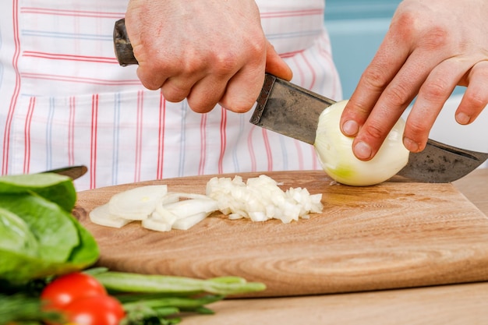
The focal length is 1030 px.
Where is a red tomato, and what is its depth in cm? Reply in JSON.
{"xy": [71, 290], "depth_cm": 70.6}
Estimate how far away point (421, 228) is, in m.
0.888
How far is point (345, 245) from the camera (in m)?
0.847
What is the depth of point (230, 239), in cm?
86.3
